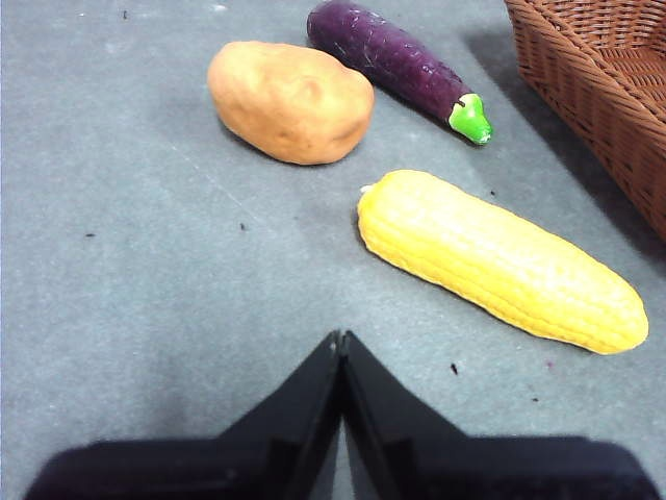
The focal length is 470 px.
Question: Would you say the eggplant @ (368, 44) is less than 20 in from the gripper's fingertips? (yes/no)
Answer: Yes.

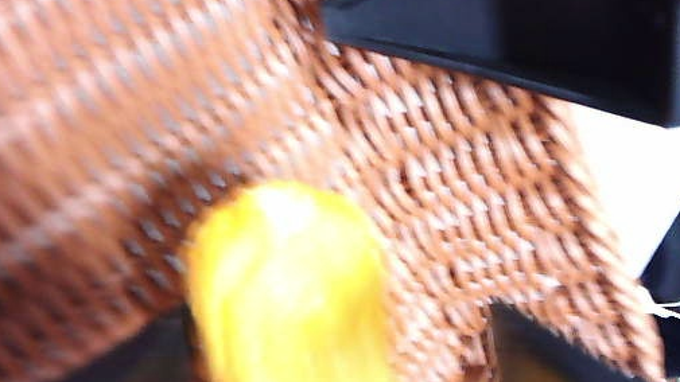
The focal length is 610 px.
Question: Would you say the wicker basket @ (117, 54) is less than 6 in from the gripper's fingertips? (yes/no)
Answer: Yes.

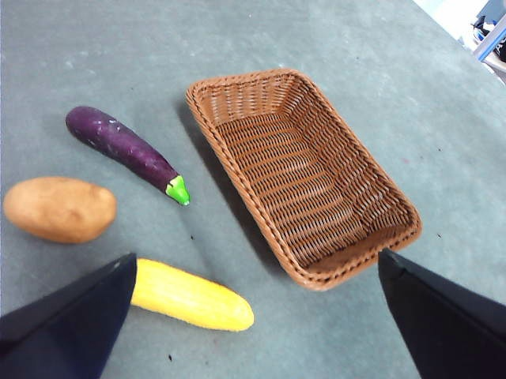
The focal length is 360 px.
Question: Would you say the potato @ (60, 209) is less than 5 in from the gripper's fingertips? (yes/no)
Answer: No.

